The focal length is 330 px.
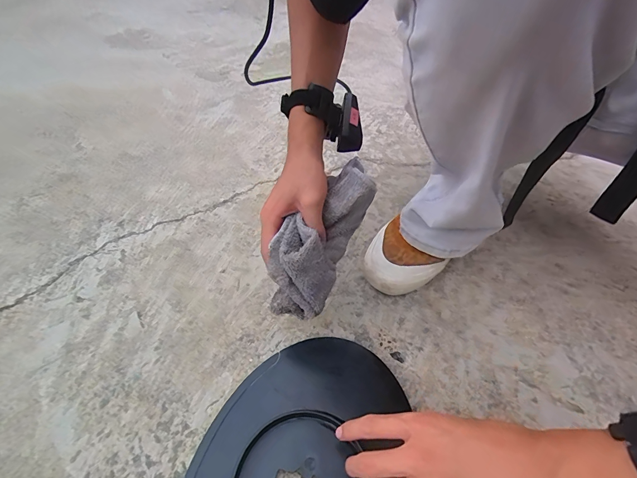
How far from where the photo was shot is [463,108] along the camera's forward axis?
0.234 meters

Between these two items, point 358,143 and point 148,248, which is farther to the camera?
point 148,248

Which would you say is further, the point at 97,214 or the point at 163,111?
the point at 163,111

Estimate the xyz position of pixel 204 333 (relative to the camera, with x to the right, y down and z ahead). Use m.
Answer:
(-0.152, 0.126, 0.446)

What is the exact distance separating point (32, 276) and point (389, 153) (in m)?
0.679

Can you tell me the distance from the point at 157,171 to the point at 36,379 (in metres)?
0.432

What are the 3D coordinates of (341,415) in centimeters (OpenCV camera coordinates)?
(2.5, 19.0, 35.8)

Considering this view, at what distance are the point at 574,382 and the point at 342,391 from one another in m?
0.266

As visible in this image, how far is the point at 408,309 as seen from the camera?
1.505ft

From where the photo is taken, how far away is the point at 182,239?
0.567 m

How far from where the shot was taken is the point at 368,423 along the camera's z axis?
0.291 meters

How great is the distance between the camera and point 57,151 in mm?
760

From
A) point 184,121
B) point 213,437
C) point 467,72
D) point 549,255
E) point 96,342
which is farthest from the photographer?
point 184,121

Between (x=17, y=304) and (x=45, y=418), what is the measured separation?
201mm

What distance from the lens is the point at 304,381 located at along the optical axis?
38.1cm

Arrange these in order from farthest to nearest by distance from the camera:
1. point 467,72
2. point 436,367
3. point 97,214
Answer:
1. point 97,214
2. point 436,367
3. point 467,72

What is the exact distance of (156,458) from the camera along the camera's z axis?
347 mm

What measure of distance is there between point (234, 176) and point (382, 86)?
548 millimetres

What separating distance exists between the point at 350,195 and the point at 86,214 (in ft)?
1.729

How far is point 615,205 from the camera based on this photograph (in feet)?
1.393

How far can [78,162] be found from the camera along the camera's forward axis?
0.743m

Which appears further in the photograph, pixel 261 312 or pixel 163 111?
pixel 163 111

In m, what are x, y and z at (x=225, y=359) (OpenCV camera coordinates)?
(-0.118, 0.152, 0.420)
